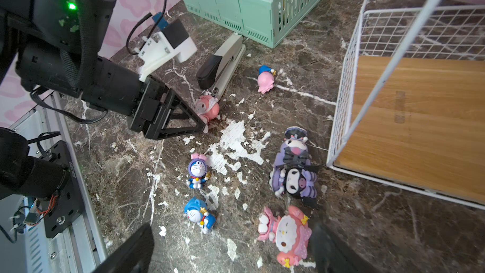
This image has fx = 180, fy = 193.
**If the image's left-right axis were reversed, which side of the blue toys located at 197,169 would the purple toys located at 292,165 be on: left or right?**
left

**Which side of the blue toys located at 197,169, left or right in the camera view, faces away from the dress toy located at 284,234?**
left

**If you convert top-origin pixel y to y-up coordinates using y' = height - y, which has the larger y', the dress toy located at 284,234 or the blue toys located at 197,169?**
the blue toys

